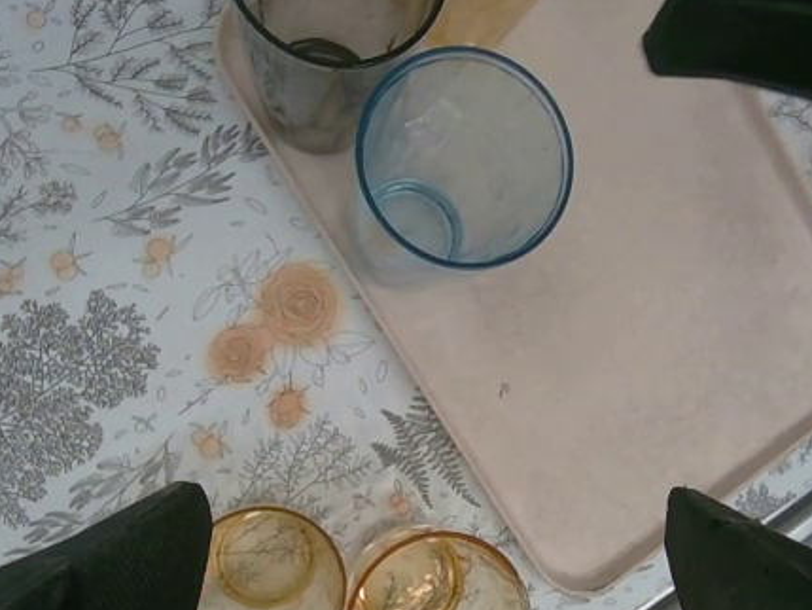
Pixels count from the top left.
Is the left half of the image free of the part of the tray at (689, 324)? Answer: yes
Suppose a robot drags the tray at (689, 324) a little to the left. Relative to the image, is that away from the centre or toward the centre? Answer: toward the centre
